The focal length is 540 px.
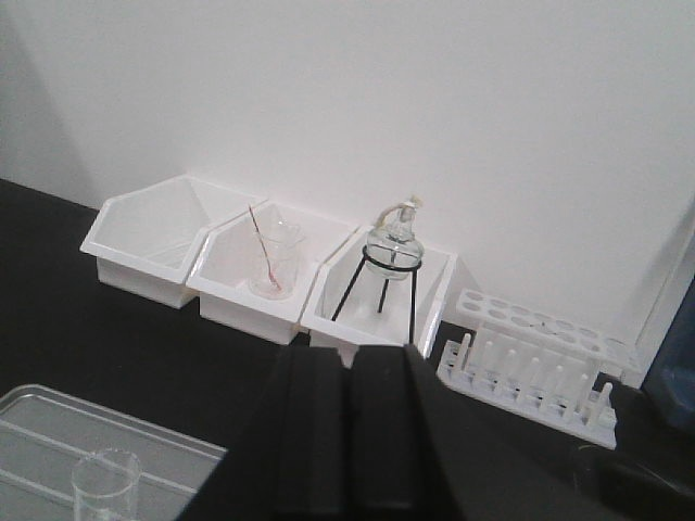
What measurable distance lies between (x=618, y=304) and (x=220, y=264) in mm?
557

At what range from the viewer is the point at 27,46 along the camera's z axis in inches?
36.38

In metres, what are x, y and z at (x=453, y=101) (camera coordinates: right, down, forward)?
(0.148, -0.196, 0.745)

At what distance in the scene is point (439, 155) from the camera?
773 millimetres

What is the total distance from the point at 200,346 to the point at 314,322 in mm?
145

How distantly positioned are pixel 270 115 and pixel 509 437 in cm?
56.1

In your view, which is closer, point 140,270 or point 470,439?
point 470,439

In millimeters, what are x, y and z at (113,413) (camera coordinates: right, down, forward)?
(-225, 165, 524)

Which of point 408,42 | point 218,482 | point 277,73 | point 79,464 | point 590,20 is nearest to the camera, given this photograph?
point 218,482

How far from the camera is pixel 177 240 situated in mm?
878

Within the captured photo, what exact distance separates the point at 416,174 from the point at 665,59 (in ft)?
1.105

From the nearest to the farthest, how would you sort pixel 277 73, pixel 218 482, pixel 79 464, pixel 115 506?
pixel 218 482 → pixel 115 506 → pixel 79 464 → pixel 277 73

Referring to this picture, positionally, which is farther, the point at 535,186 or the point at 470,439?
the point at 535,186

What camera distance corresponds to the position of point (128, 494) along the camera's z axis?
17.70 inches

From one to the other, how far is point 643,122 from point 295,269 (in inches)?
19.95

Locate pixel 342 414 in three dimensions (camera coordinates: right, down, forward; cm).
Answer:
(-0.1, 2.9, 9.0)

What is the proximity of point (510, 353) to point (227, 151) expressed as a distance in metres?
0.530

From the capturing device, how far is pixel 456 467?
73 millimetres

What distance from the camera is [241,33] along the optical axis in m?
0.805

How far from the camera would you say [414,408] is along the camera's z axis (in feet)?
0.305

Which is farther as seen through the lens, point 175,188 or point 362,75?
point 175,188

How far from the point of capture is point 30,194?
991 mm

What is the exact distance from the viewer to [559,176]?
0.733m
